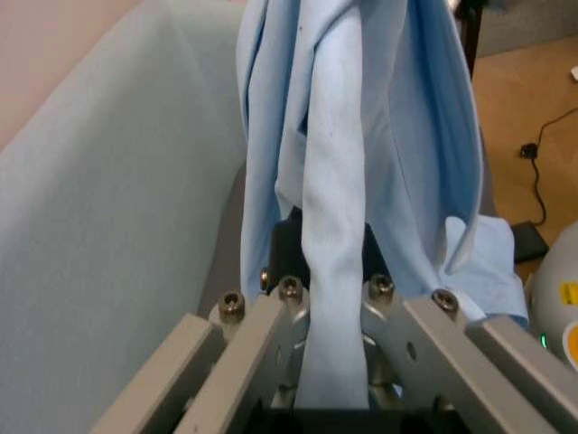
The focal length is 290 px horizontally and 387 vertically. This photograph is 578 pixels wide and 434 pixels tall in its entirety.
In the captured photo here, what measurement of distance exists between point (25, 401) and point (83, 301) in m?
0.105

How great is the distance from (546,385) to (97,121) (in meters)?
0.575

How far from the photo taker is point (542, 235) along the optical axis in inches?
35.74

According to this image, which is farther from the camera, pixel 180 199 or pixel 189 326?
pixel 180 199

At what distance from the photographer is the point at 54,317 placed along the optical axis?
383 millimetres

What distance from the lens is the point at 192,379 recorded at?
7.1 centimetres

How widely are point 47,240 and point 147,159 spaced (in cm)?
21.2

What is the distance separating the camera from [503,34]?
53.37 inches

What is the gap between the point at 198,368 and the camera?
7.3 cm

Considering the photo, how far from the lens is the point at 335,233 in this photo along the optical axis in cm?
9.6

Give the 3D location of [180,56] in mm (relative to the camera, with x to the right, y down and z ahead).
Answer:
(-245, -284, 678)

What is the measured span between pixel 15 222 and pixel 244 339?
1.443ft

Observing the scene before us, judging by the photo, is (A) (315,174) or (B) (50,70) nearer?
(A) (315,174)

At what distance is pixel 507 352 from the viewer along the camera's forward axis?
0.226 ft

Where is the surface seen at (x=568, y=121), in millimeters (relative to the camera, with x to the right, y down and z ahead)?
(1037, -270, 1063)

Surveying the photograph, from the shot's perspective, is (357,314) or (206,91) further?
(206,91)

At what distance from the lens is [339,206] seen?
9.6 cm
